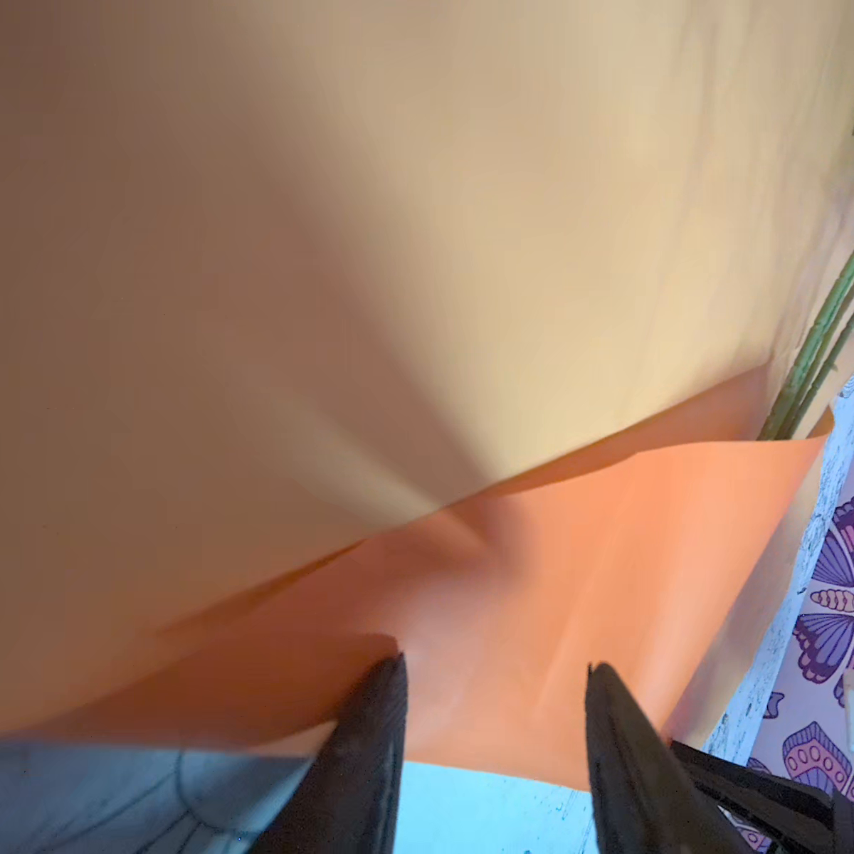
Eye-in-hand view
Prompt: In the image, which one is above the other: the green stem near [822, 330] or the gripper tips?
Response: The green stem near [822, 330] appears above the gripper tips in the image.

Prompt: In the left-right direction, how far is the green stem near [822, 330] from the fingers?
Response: It comes to 16.1 cm right.

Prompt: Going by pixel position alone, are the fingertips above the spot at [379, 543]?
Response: No.

